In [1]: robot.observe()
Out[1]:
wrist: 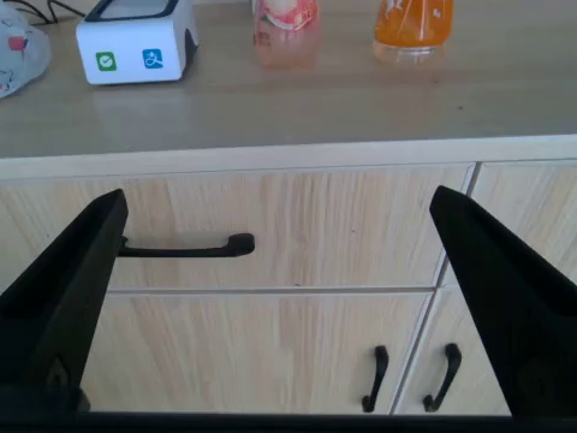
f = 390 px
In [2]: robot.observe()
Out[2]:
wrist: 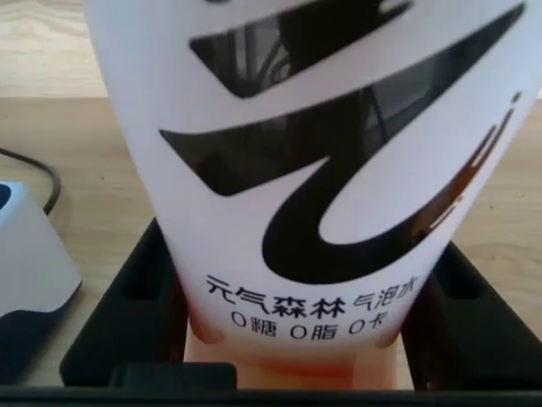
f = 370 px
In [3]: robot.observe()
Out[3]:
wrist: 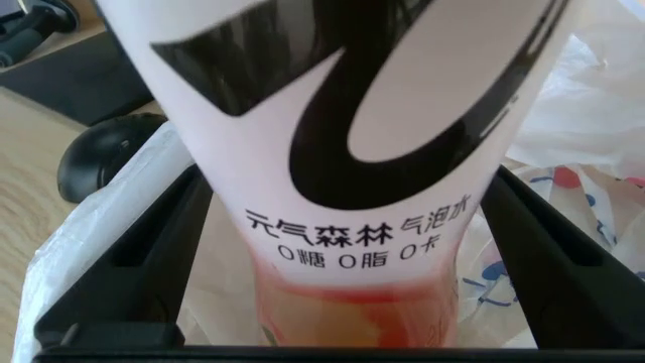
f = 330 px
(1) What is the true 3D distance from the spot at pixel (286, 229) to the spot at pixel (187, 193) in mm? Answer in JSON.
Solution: {"answer_mm": 51}
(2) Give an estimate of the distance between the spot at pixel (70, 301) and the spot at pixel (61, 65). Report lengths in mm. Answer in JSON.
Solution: {"answer_mm": 487}
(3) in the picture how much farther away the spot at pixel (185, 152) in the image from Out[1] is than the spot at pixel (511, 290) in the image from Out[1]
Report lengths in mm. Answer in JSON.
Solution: {"answer_mm": 184}
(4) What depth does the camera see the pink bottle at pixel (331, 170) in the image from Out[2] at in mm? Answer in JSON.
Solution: {"answer_mm": 51}
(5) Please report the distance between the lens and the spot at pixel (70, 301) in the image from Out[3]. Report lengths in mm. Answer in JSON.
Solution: {"answer_mm": 66}
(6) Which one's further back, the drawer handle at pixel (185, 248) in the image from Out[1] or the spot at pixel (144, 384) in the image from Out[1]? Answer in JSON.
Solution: {"answer": "spot at pixel (144, 384) in the image from Out[1]"}
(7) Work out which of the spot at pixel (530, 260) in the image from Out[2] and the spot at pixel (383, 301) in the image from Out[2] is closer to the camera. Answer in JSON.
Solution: {"answer": "spot at pixel (383, 301) in the image from Out[2]"}
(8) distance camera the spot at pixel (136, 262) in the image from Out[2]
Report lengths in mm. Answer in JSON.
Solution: {"answer_mm": 88}
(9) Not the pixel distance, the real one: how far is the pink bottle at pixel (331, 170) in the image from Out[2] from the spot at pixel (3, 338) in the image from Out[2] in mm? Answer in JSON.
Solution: {"answer_mm": 154}
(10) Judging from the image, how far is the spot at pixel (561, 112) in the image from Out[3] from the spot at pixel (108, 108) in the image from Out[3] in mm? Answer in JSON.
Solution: {"answer_mm": 379}
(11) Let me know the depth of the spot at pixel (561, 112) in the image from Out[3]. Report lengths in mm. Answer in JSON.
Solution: {"answer_mm": 176}
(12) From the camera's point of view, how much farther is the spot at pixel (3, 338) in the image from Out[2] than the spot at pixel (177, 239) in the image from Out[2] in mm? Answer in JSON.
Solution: {"answer_mm": 71}
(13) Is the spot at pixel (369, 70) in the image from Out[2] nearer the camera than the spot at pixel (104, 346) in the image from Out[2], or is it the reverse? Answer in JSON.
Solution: {"answer": "spot at pixel (369, 70) in the image from Out[2]"}
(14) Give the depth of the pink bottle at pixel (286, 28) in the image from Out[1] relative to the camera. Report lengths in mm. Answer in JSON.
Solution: {"answer_mm": 363}
